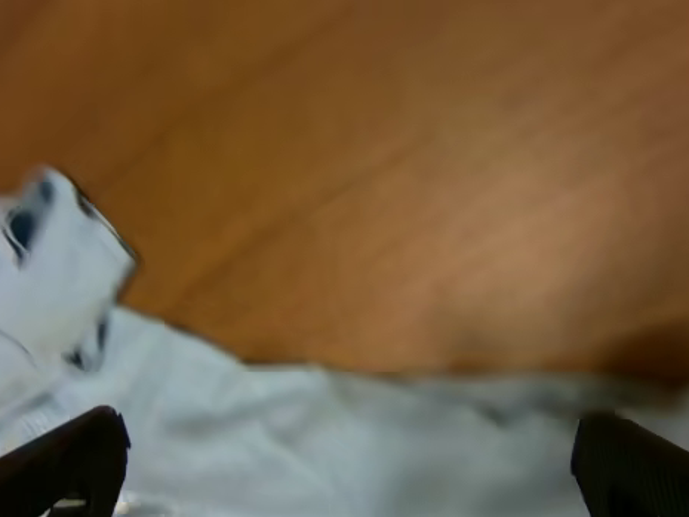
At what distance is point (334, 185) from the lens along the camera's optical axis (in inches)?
10.30

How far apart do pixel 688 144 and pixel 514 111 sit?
7.2 centimetres

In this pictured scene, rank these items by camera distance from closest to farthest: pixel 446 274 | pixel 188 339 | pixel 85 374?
pixel 446 274 → pixel 188 339 → pixel 85 374

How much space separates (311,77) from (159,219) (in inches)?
5.25

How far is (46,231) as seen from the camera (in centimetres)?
34.6

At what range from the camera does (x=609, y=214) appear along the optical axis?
0.207 metres

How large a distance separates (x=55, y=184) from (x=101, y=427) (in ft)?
1.045

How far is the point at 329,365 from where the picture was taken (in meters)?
0.256

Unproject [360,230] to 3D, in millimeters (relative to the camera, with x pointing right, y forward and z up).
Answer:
(9, 254, 15)

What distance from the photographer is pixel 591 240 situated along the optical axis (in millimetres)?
209

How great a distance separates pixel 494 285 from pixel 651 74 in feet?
0.369

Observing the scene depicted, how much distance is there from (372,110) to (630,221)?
135 mm

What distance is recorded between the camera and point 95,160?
13.31 inches

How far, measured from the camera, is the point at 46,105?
36.3cm

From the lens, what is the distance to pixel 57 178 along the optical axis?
0.347m

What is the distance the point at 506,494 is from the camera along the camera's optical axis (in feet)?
0.662

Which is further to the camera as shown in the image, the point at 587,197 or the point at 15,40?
the point at 15,40

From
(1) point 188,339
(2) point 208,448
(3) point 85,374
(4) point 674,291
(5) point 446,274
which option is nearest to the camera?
(4) point 674,291

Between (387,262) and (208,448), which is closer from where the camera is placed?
(387,262)

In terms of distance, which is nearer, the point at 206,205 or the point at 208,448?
the point at 208,448

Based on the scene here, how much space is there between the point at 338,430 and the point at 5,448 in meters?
0.275

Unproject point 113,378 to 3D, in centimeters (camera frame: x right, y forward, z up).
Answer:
(-15.1, 31.4, -7.8)

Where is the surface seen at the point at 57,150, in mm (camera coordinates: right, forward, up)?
(-213, 356, 80)
